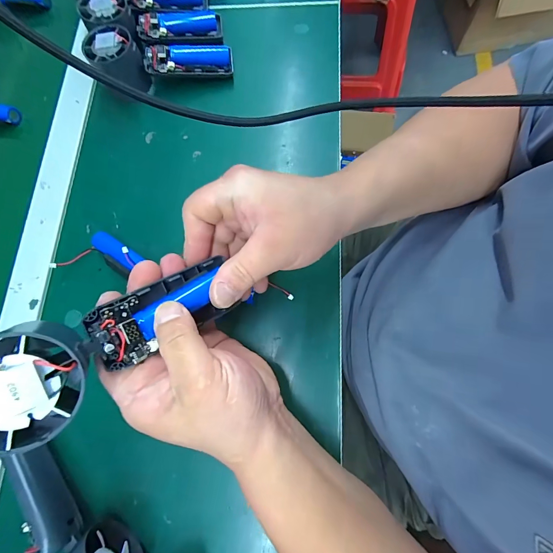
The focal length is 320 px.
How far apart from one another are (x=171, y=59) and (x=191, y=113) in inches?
8.51

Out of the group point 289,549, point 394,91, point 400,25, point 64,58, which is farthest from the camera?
point 394,91

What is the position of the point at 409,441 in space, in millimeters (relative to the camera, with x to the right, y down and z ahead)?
(120, 149, 286)

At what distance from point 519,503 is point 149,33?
53.9 centimetres

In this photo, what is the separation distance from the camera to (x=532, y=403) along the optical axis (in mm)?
185

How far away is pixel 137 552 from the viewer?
0.253 metres

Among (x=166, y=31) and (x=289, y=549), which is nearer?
(x=289, y=549)

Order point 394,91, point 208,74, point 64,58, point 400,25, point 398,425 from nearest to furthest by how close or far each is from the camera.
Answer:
point 64,58 < point 398,425 < point 208,74 < point 400,25 < point 394,91

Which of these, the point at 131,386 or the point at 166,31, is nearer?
the point at 131,386

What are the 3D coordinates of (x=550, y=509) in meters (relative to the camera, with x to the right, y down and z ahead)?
(0.144, 0.122, 0.168)

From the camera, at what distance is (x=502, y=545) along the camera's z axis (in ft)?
0.632

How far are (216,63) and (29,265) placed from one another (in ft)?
0.996

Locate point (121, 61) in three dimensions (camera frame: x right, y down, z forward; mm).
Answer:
(-167, -231, 341)

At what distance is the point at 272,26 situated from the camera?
404 millimetres

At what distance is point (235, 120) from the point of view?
0.703 ft

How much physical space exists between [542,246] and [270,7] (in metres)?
0.417

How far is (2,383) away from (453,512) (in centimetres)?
30.2

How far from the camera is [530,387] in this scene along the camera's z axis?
0.625ft

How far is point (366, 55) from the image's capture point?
1.212 m

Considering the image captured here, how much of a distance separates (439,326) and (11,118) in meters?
0.520

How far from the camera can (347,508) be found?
0.662 feet

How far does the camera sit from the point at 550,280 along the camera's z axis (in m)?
0.198

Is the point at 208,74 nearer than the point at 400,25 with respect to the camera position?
Yes
